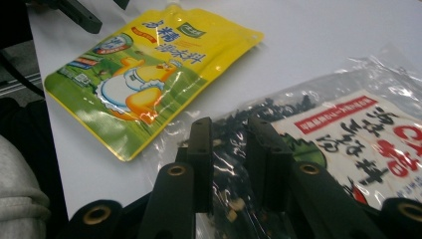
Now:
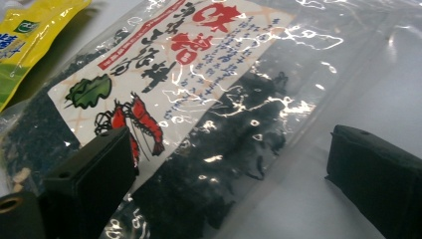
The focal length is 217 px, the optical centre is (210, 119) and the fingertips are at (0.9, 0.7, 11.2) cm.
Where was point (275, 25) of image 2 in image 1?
out of view
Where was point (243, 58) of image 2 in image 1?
out of view
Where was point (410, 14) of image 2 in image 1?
out of view
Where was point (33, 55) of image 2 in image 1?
[210, 71]
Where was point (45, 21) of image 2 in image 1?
[213, 38]
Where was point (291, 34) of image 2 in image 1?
out of view
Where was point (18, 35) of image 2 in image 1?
[181, 35]
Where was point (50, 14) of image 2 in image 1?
[212, 29]
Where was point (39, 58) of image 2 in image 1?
[215, 76]
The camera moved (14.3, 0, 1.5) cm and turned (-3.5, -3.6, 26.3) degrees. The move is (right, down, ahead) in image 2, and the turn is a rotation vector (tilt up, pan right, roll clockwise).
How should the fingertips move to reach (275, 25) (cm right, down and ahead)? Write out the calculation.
Match in image 1: out of view, so can't triangulate
Estimated depth: about 13.2 cm
Right of the camera = (x - centre x) * depth / focal length = (275 - 210) * 13.2 / 217 = 4.0 cm
Down from the camera = (y - centre y) * depth / focal length = (25 - 119) * 13.2 / 217 = -5.7 cm
Offset = (right, down, depth) - fingertips = (4.0, -5.7, 13.2) - (0.9, 0.7, 11.2) = (3.1, -6.4, 2.0) cm
Would the fingertips close on that exact spot? no
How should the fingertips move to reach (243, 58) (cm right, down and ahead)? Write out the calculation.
Match in image 1: out of view, so can't triangulate
Estimated depth: about 12.1 cm
Right of the camera = (x - centre x) * depth / focal length = (243 - 210) * 12.1 / 217 = 1.8 cm
Down from the camera = (y - centre y) * depth / focal length = (58 - 119) * 12.1 / 217 = -3.4 cm
Offset = (right, down, depth) - fingertips = (1.8, -3.4, 12.1) - (0.9, 0.7, 11.2) = (0.9, -4.1, 0.9) cm
Would the fingertips close on that exact spot? no
